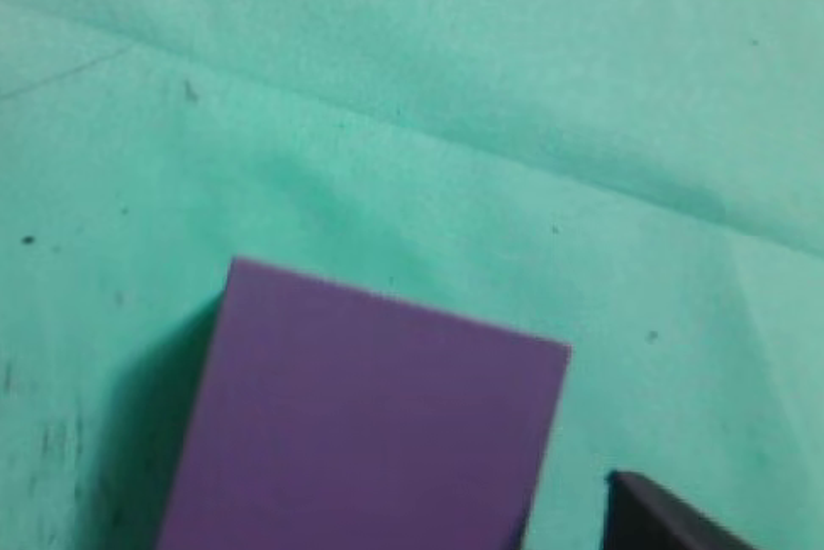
Query: how much do we shift the wrist sideways to center the fingers on the small purple cube block at x=358, y=489
[m]
Result: Right: 0.012 metres.
Query: how far in front of the tool tip is the small purple cube block at x=358, y=489, along the approach
[m]
Result: 0.009 metres.
Query: Up or down from the gripper's aim in the wrist cam: how far to the small purple cube block at x=358, y=489? [m]
Result: Down: 0.012 metres.
